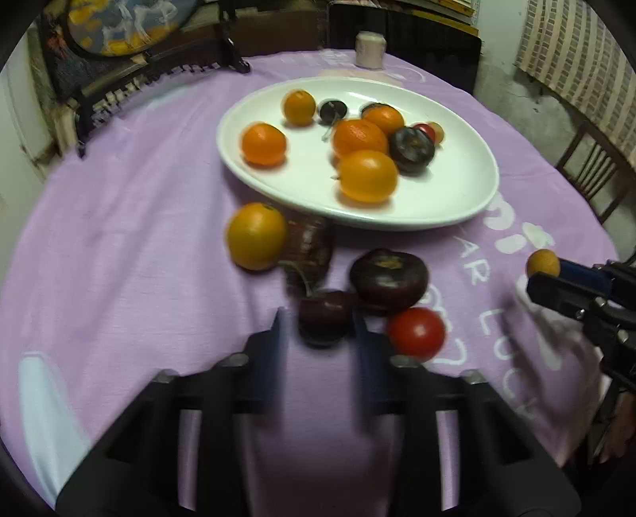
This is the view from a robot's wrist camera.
(1) Measuring x from the photo's centre, increasing to the left, is the red tomato near x=416, y=333's horizontal error positive or negative?
Solution: negative
(2) If you crop this photo from the top edge downward, is the red tomato near x=416, y=333 the last of the two to be cut away, compared with the drink can near x=371, y=50?
Solution: yes
(3) Assuming x increases rightward, does the red tomato near x=416, y=333 have a smaller x-coordinate than the image's centre pixel?
Solution: no
(4) To move the white oval plate near x=469, y=187 toward the frame edge it is already nearest, should the wrist yaw right or left?
Solution: left
